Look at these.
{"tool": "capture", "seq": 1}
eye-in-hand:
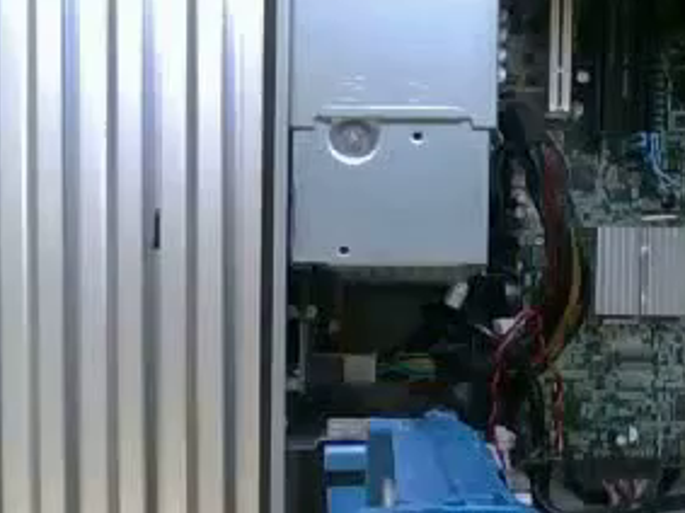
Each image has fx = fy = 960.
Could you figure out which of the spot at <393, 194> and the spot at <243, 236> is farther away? The spot at <243, 236>
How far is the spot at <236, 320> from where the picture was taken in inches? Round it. 18in
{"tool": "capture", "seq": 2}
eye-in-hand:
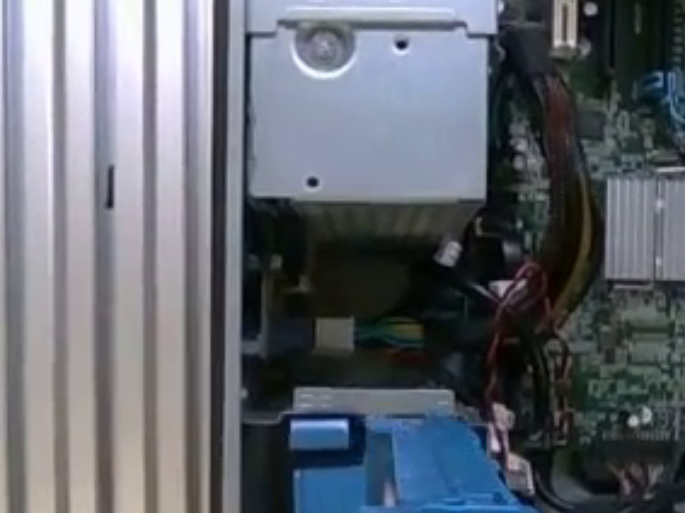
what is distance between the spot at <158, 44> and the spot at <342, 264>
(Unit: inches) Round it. 5in
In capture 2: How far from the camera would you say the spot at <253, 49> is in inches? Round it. 10in
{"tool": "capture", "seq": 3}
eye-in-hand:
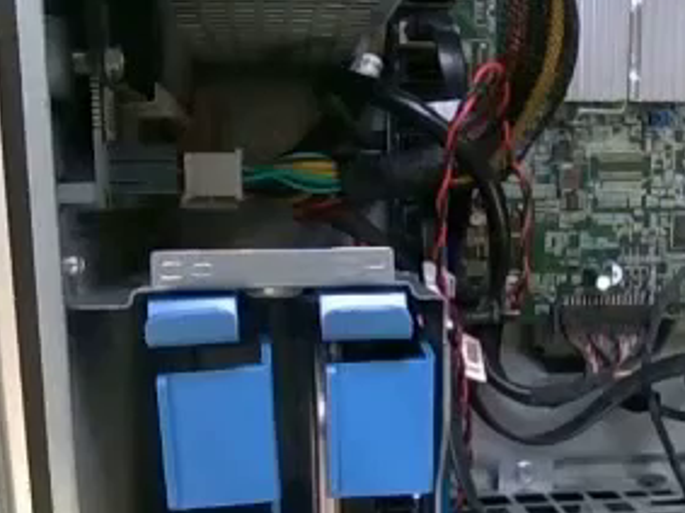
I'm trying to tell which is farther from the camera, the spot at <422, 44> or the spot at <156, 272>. The spot at <422, 44>
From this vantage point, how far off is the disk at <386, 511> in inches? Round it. 7in
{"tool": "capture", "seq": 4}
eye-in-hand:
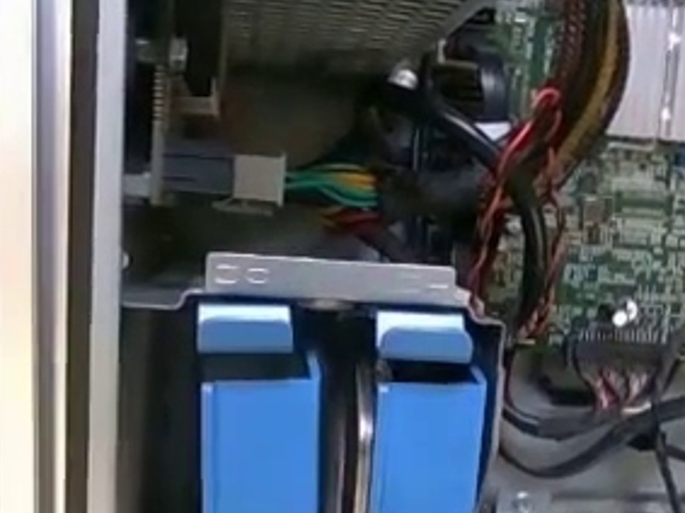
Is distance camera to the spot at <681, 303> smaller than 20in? Yes
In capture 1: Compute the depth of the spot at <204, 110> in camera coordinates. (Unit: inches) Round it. 19in
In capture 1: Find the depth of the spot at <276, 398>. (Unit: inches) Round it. 12in
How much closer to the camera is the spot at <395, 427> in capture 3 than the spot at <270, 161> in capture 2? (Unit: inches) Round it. 3in
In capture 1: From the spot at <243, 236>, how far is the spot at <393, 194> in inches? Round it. 7in
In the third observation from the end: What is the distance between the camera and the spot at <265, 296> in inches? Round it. 11in
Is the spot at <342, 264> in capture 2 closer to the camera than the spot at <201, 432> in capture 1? Yes
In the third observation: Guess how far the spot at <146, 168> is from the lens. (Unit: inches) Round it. 8in
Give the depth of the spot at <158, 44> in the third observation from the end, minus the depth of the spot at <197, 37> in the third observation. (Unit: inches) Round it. 7in
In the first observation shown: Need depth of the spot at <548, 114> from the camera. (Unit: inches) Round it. 18in
